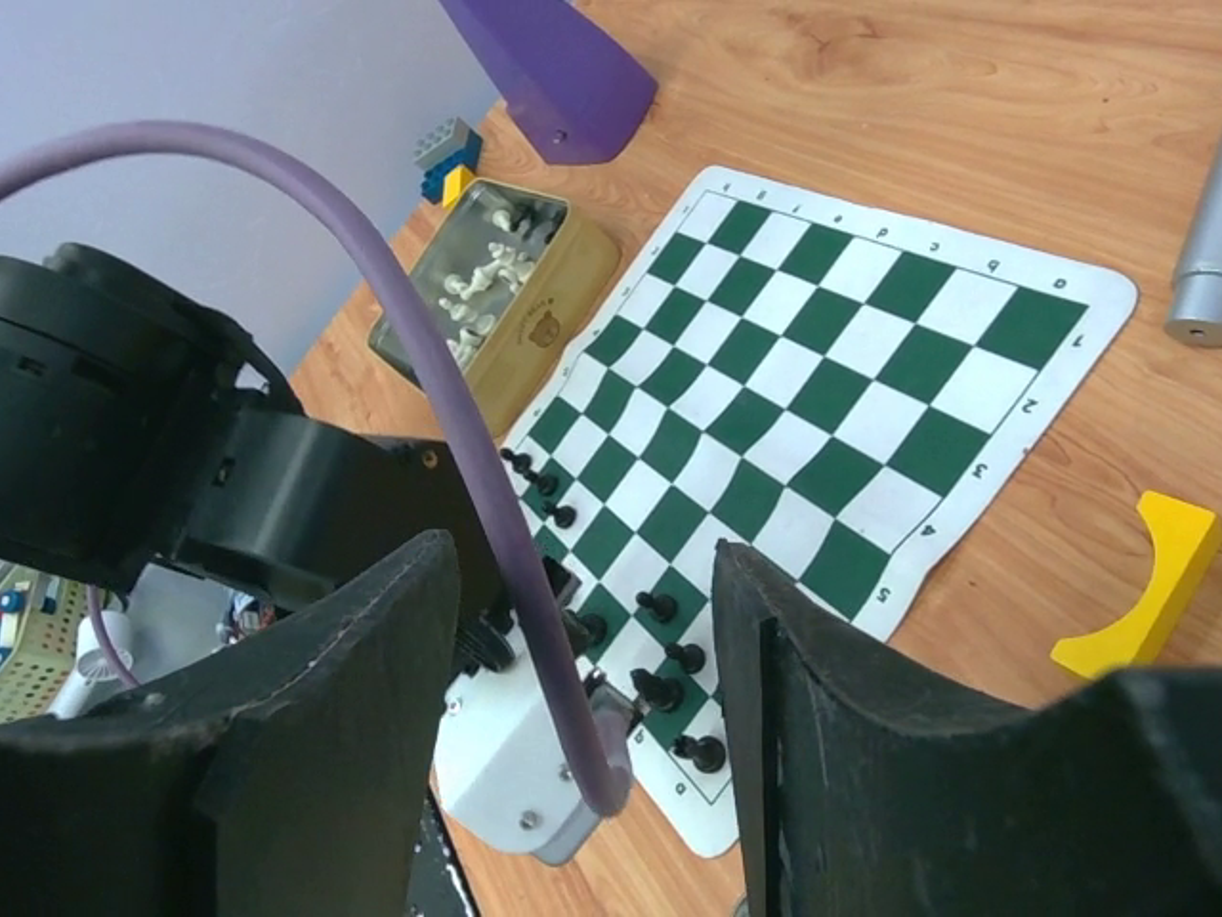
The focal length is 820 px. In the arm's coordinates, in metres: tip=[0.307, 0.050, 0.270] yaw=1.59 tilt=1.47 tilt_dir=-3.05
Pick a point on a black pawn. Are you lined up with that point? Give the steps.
Black pawn: pixel (659, 688)
Spot straight below the gripper: (980, 783)
Error right in the picture: about -0.146 m
Error up in the picture: about 0.062 m
Picture right, in the arm's axes = (cos(yaw), sin(yaw)) = (cos(1.59), sin(1.59)) = (-0.019, 1.000)
Picture up, in the arm's axes = (-sin(yaw), cos(yaw)) = (-1.000, -0.019)
Move = error right * picture right + error up * picture up = -0.146 * (-0.019, 1.000) + 0.062 * (-1.000, -0.019) = (-0.059, -0.147) m
New position = tip + move = (0.307, 0.050) + (-0.059, -0.147) = (0.248, -0.097) m
Distance to move = sqrt((-0.059)^2 + (-0.147)^2) = 0.158 m
Lined up (within 0.02 m)? 0.158 >= 0.02, so no
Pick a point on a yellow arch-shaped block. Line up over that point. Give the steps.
Yellow arch-shaped block: pixel (1186, 533)
Spot straight below the gripper: (980, 783)
Error right in the picture: about 0.097 m
Error up in the picture: about 0.070 m
Picture right, in the arm's axes = (cos(yaw), sin(yaw)) = (cos(1.59), sin(1.59)) = (-0.019, 1.000)
Picture up, in the arm's axes = (-sin(yaw), cos(yaw)) = (-1.000, -0.019)
Move = error right * picture right + error up * picture up = 0.097 * (-0.019, 1.000) + 0.070 * (-1.000, -0.019) = (-0.072, 0.096) m
New position = tip + move = (0.307, 0.050) + (-0.072, 0.096) = (0.235, 0.146) m
Distance to move = sqrt((-0.072)^2 + 0.096^2) = 0.120 m
Lined up to begin with (within 0.02 m)? 0.120 >= 0.02, so no
